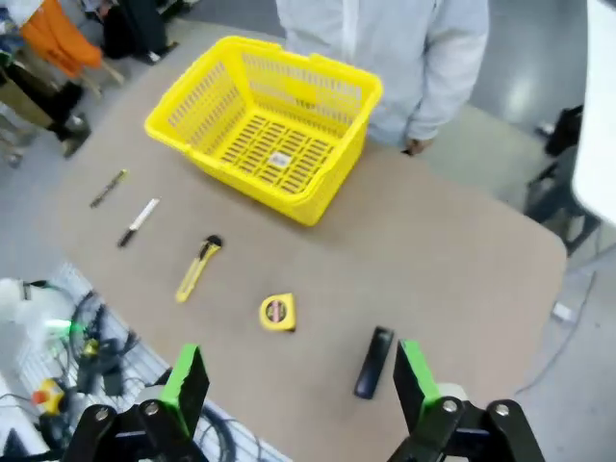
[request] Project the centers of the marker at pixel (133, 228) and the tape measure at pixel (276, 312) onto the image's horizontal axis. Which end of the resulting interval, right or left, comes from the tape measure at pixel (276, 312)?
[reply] Right
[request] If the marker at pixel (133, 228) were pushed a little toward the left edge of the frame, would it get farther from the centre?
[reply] Yes
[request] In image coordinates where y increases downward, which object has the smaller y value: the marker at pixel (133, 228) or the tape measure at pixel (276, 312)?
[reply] The marker
